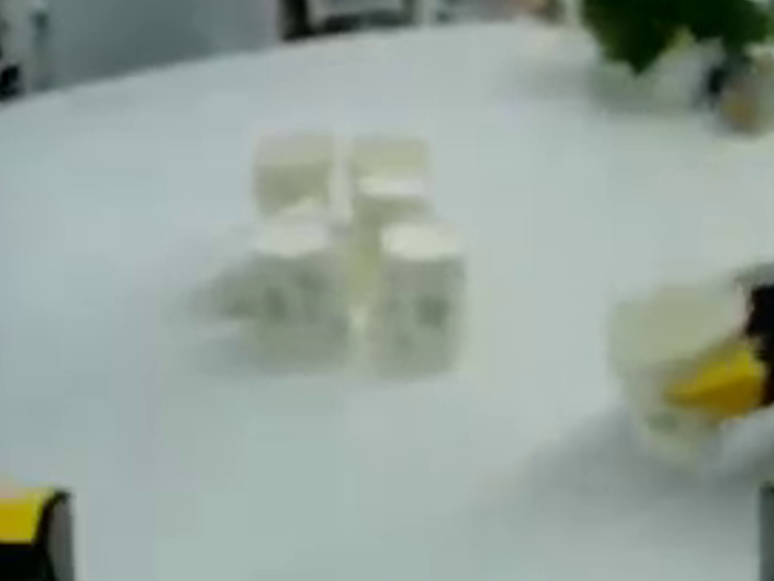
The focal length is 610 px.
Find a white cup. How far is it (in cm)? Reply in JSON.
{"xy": [416, 306], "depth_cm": 36.0}
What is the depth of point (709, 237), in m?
0.53
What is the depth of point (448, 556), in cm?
26.7
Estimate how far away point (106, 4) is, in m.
1.00
